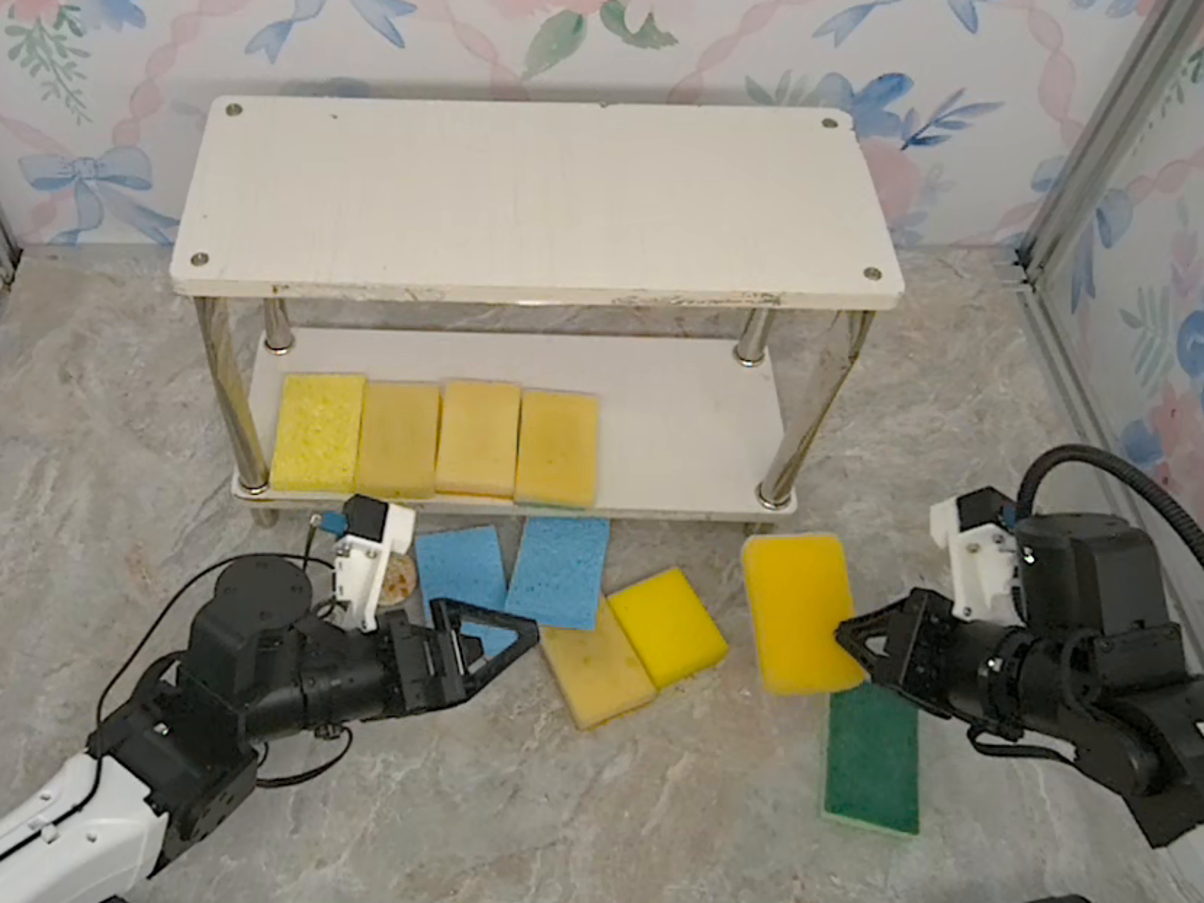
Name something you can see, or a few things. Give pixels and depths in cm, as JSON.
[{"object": "bright yellow foam sponge", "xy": [664, 619], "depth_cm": 93.3}, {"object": "bright yellow cellulose sponge", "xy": [320, 427], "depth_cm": 98.6}, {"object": "pale yellow sponge under stack", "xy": [602, 675], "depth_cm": 90.1}]
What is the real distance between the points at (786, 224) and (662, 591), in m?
0.351
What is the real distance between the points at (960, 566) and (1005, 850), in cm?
29.8
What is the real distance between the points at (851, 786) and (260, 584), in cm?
51.7
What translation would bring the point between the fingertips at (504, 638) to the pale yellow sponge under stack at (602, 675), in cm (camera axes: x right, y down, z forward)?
8.7, 6.7, 14.3
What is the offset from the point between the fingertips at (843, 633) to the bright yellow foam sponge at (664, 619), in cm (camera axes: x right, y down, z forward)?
-9.5, 2.8, 16.5
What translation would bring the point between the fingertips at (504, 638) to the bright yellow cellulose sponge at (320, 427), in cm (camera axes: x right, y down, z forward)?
-15.8, -13.4, 22.8
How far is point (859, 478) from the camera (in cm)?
104.9
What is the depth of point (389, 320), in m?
1.174
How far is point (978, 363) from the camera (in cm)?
114.0
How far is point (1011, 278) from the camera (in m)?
1.249
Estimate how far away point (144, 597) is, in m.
0.965
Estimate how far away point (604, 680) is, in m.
0.899
